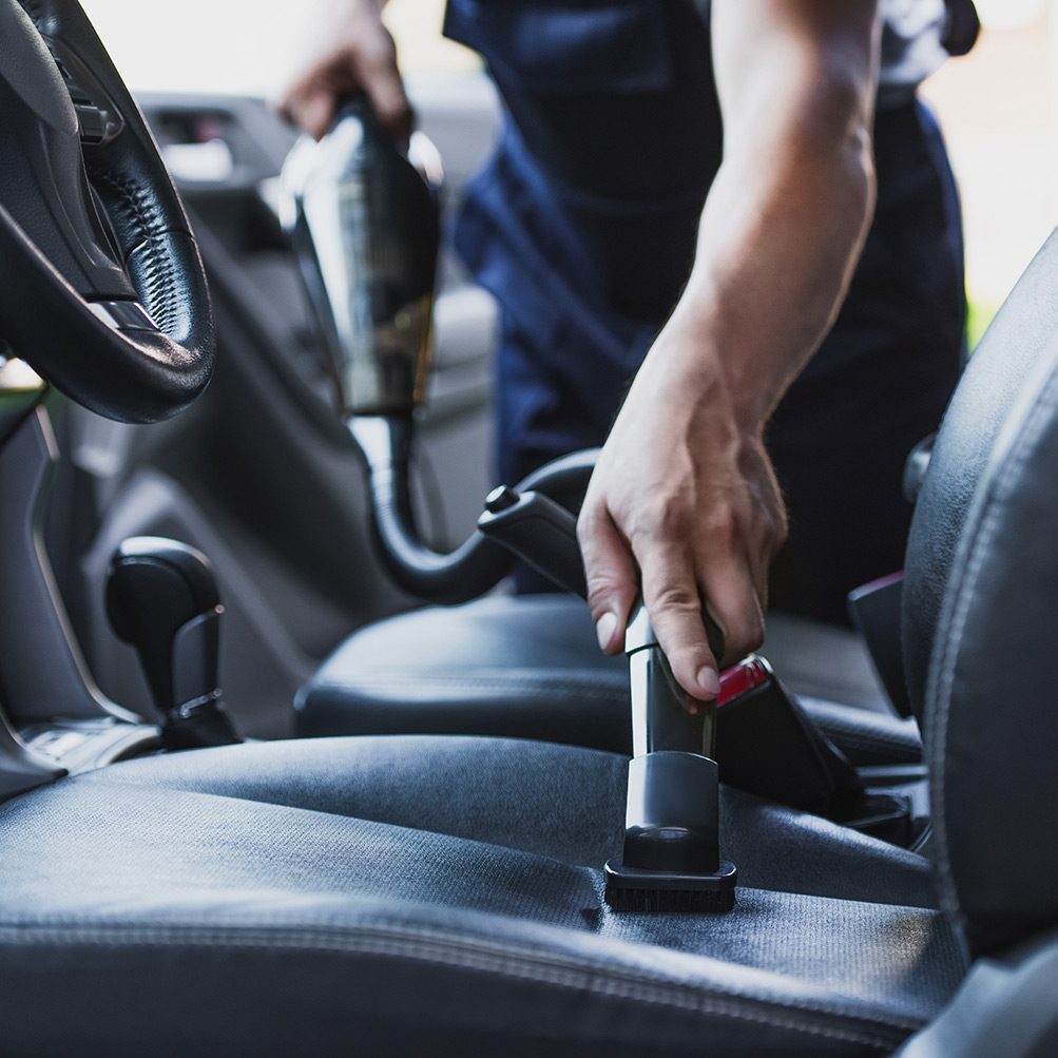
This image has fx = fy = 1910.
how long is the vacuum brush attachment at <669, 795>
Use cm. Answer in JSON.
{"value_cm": 16.0}
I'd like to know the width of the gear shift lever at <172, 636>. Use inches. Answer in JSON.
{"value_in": 2.7}
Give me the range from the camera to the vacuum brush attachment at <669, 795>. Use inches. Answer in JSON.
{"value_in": 39.9}
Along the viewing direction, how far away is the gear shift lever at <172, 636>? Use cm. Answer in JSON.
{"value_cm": 131.0}
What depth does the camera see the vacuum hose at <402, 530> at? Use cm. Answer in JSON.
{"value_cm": 153.6}
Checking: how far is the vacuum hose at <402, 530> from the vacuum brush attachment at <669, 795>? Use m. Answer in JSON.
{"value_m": 0.569}
